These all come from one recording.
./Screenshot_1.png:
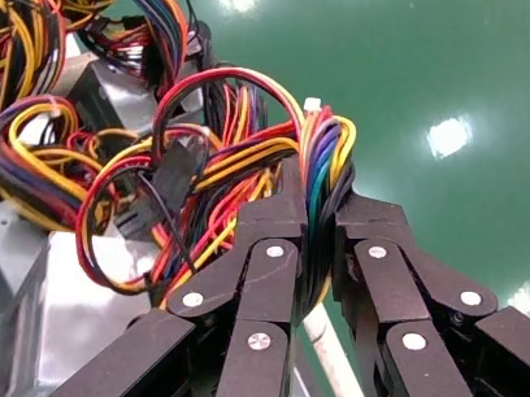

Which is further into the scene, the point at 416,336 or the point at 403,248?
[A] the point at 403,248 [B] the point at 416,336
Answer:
A
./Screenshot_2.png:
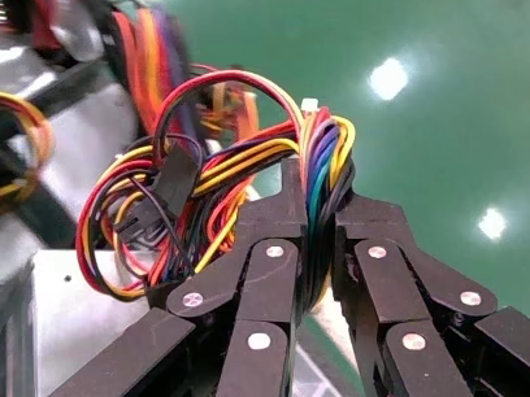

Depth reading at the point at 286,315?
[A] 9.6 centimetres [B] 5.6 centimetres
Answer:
A
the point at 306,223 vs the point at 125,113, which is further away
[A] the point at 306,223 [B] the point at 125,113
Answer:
B
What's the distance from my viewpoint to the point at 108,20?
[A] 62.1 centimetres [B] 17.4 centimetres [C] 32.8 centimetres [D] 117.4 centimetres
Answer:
C
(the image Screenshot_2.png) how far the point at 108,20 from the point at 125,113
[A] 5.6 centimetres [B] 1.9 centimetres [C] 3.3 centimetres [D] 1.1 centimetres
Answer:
A
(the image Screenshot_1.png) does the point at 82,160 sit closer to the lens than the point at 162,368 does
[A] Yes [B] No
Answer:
B
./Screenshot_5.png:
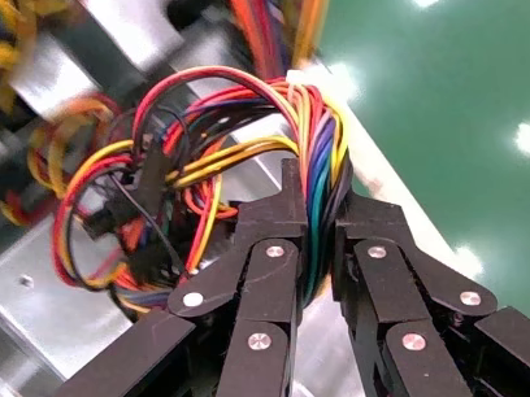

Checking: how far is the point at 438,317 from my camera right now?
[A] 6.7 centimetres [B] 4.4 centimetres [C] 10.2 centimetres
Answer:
C
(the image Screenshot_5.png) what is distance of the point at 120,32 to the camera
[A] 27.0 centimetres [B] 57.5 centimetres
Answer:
A
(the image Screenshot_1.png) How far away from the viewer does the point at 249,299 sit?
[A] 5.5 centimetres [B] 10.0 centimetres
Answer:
B
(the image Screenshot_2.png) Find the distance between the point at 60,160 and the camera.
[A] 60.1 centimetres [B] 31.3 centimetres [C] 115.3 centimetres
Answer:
B
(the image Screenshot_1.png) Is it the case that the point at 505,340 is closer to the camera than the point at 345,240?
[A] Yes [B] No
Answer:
A
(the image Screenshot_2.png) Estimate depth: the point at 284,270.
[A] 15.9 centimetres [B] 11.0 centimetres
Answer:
B
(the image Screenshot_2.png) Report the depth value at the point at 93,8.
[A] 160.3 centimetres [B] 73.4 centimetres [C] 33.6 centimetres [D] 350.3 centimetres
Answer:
C
